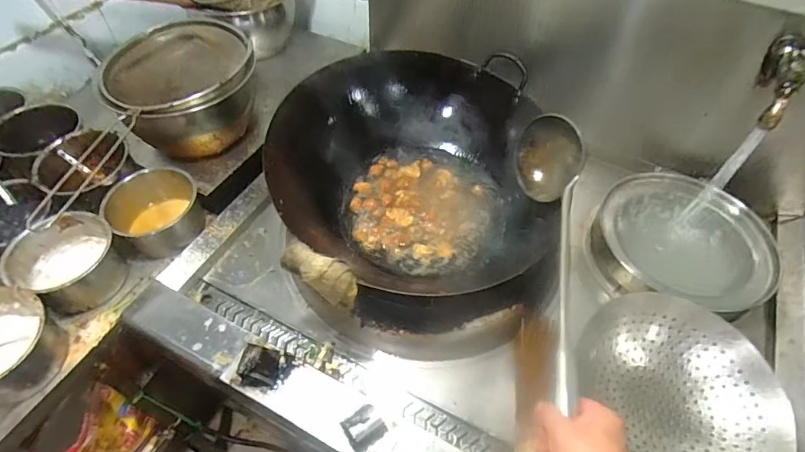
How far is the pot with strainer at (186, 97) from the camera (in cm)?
92.7
